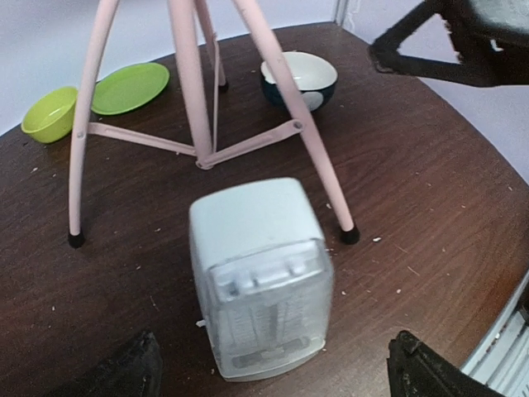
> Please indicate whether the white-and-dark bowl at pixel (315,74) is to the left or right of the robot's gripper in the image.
right
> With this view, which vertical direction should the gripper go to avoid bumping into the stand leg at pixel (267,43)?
down
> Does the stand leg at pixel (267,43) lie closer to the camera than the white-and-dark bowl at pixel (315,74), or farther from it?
closer
